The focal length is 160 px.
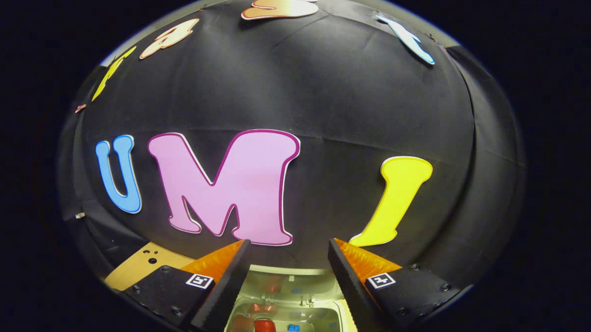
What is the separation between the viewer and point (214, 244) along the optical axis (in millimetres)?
370

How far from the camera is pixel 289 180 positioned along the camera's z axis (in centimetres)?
29.7

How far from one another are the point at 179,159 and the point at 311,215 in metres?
0.321

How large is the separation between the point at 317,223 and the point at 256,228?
14.5 centimetres

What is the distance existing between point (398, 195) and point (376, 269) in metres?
0.296

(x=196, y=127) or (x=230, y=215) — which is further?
(x=230, y=215)

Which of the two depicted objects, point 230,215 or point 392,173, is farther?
point 230,215

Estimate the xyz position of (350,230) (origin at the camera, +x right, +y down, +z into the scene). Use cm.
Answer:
(13.9, 17.8, 34.4)

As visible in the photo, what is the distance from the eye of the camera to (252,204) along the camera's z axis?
31.3 centimetres

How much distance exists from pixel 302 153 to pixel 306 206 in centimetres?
12.7

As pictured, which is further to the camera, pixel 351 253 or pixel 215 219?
pixel 215 219

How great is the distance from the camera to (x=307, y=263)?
0.399 m

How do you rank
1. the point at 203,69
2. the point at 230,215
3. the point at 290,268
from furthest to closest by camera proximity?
the point at 290,268 → the point at 230,215 → the point at 203,69

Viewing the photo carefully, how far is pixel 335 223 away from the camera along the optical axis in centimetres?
33.4

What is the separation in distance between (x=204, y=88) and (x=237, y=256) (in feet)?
1.061

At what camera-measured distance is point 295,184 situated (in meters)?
0.300

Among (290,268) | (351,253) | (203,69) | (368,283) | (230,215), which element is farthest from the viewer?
(290,268)

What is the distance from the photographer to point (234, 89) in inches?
9.64

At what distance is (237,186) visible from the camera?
298 millimetres

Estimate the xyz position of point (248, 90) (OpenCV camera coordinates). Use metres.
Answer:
(-0.083, -0.157, 0.248)

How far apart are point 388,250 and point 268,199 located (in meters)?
0.458

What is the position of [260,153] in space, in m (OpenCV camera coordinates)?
(-0.063, -0.027, 0.279)

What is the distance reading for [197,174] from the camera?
0.285 m
